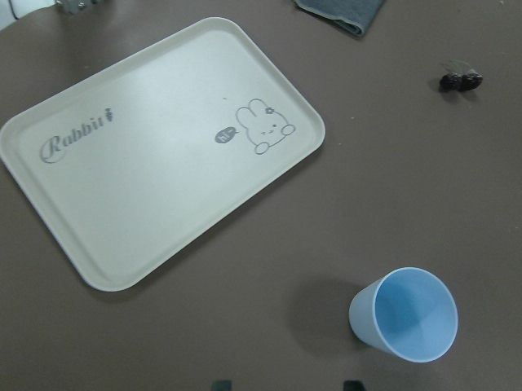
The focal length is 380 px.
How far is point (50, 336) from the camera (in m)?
0.342
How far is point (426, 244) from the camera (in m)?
0.433
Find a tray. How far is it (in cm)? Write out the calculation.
Pixel: (147, 178)
Endpoints: (44, 222), (266, 57)
Size in pixels = √((266 − 44)² + (222 − 57)²) = 277 px
Real size ≈ 31.4 cm
Distance = focal length × real size / size in pixels = 380 × 31.4 / 277 = 43.1 cm
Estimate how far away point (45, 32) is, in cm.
44.5
